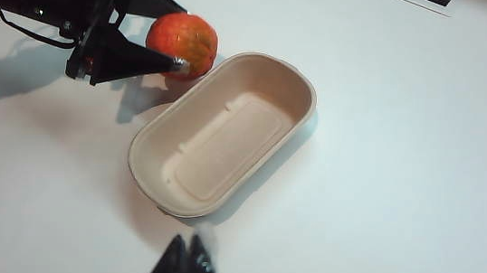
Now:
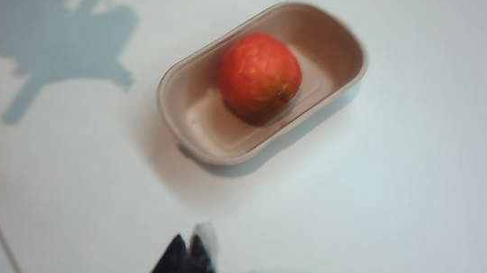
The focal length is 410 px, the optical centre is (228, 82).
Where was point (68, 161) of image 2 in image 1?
[53, 240]
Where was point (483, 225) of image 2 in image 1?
[450, 229]
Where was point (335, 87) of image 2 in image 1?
[293, 123]
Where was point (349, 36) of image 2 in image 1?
[297, 75]
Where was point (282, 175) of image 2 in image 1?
[259, 216]
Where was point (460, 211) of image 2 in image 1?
[426, 219]
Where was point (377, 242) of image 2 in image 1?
[355, 264]
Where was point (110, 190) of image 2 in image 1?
[97, 261]
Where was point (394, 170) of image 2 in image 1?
[360, 192]
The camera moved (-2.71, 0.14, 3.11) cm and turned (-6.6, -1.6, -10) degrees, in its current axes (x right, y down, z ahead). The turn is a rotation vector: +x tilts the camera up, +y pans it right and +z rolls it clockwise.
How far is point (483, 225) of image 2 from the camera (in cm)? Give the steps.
Match in image 1: (450, 229)
Lens distortion: small
With the camera's turn undone = (450, 229) rotated by (6.6, 1.6, 10) degrees = (432, 215)
Shift in x = 432 - 483 = -51 px
Pixels from centre = 432 - 228 = 204 px
Depth = (focal length * move right - pixels from centre * move ahead) / shift = (410 * (-2.71) - 204 * 3.11) / (-51) = (-1111.1 - 634.44) / (-51) = -1745.54 / (-51) = 34.2 cm
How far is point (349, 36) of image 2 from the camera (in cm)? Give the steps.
Match in image 1: (297, 75)
Lens distortion: small
With the camera's turn undone = (297, 75) rotated by (6.6, 1.6, 10) degrees = (314, 41)
Shift in x = 314 - 349 = -35 px
Pixels from centre = 314 - 228 = 86 px
Depth = (focal length * move right - pixels from centre * move ahead) / shift = (410 * (-2.71) - 86 * 3.11) / (-35) = (-1111.1 - 267.46) / (-35) = -1378.56 / (-35) = 39.4 cm
